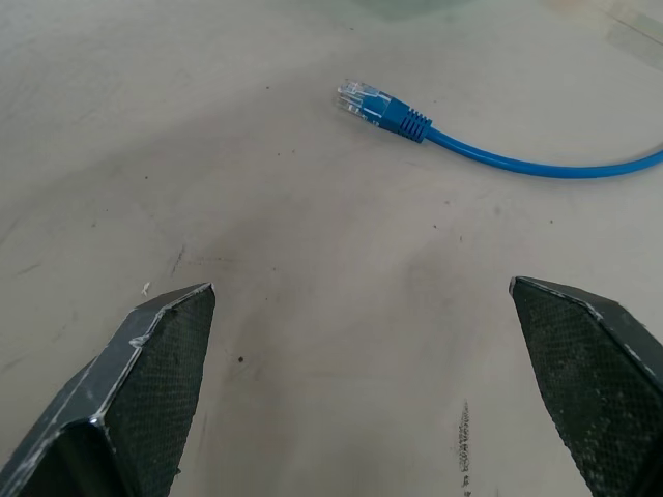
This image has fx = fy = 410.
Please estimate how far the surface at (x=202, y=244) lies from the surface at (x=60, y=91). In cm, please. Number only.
8.8

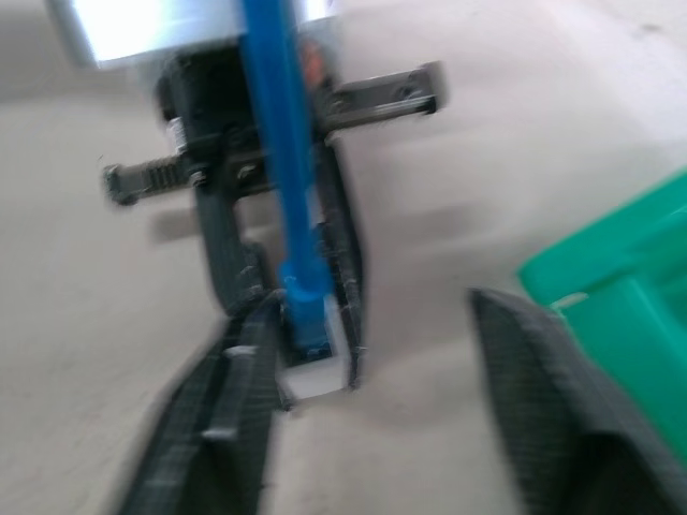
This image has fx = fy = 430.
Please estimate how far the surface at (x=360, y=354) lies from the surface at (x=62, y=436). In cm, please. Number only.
8.6

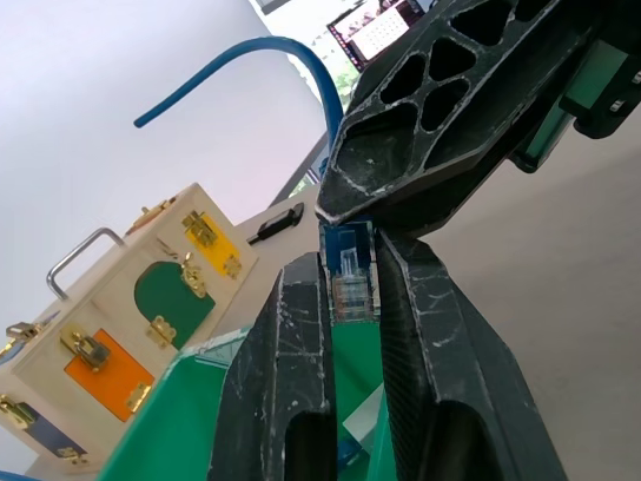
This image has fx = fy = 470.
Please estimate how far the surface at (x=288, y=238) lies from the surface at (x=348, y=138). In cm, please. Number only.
54.3

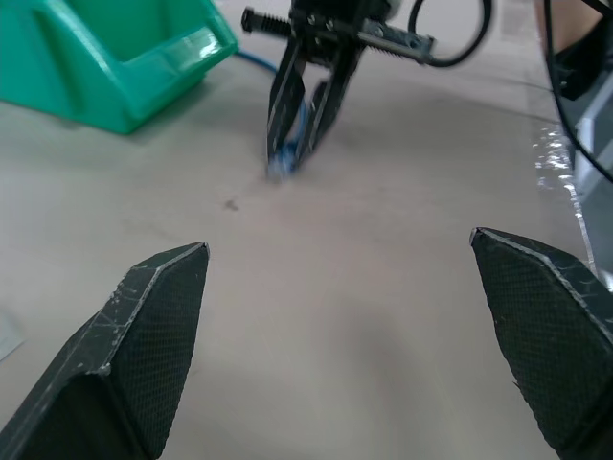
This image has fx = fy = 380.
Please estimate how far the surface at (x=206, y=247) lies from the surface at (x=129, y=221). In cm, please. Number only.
9.5

